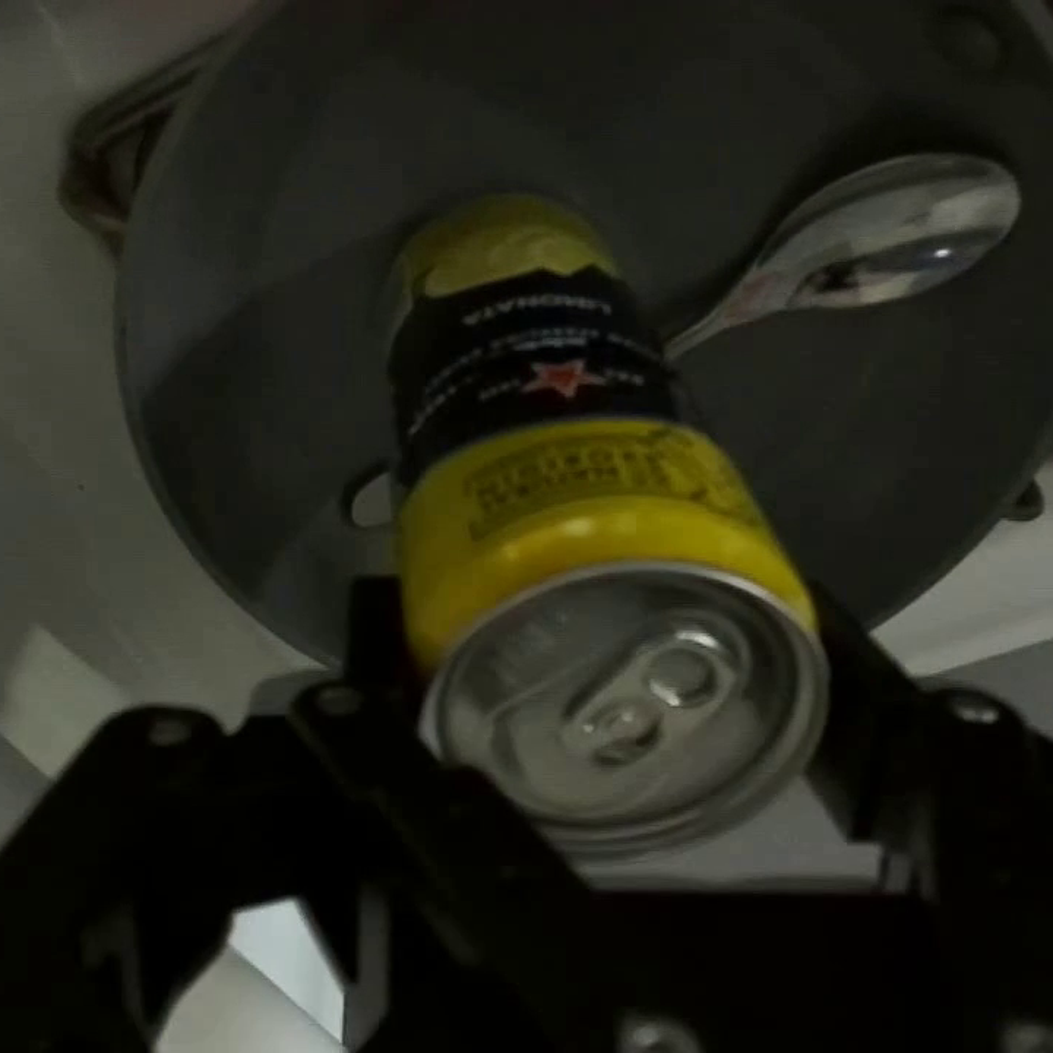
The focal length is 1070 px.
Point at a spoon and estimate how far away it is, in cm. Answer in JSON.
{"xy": [891, 242], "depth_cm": 23.7}
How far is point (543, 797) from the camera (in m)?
0.150
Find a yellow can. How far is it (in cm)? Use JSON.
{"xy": [571, 427], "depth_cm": 15.0}
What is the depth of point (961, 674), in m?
0.382
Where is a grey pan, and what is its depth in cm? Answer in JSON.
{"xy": [878, 427], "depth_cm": 26.7}
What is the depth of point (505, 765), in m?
0.147
